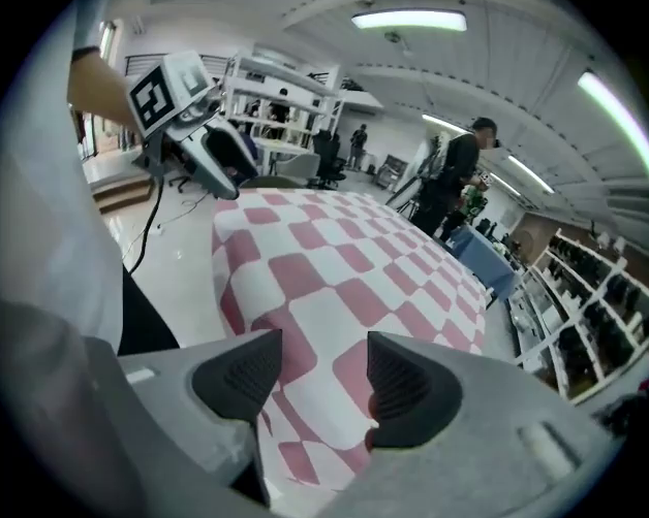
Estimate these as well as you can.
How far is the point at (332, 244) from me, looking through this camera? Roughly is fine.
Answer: About 13 in
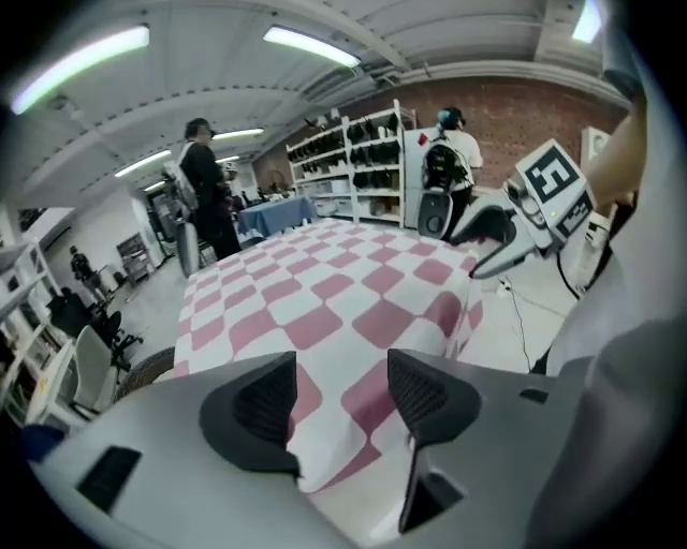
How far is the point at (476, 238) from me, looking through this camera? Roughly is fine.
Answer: About 8 in
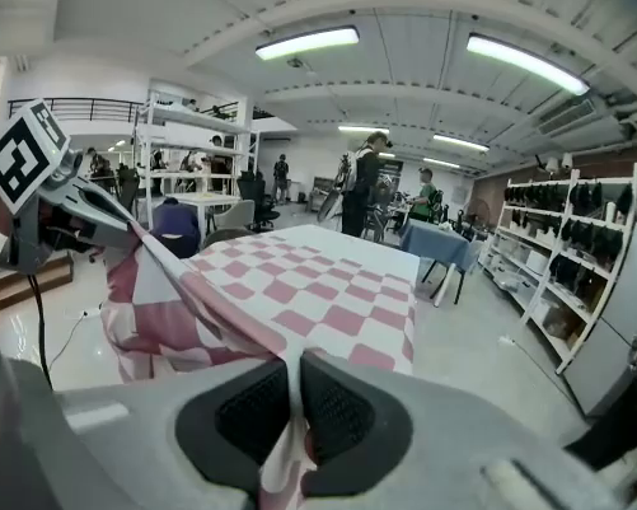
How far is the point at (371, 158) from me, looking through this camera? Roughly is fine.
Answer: About 73 in
